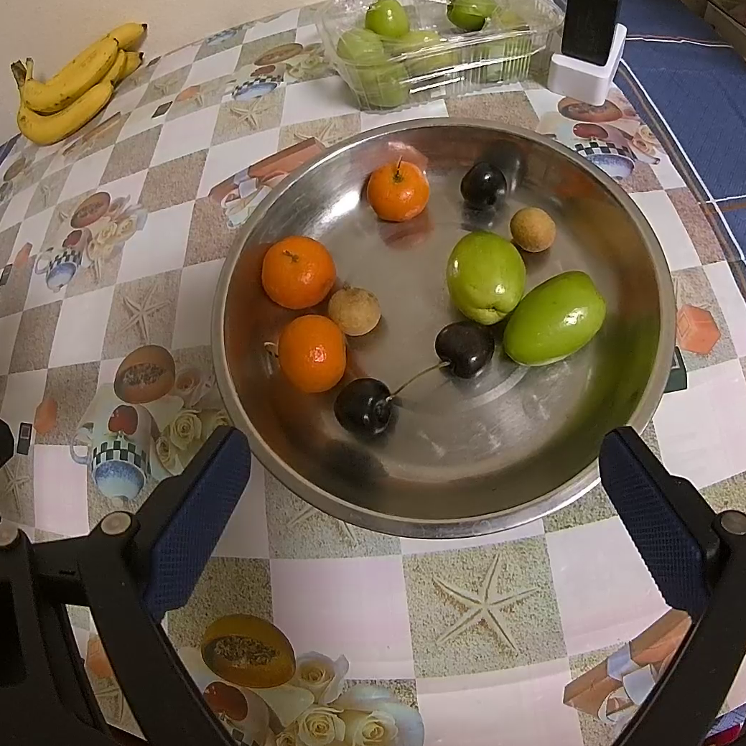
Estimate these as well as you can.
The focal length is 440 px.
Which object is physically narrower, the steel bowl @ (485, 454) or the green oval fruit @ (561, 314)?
green oval fruit

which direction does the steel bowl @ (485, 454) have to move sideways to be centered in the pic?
left

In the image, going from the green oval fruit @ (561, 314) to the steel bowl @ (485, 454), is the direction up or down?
down

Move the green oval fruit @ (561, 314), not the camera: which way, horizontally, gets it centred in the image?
left

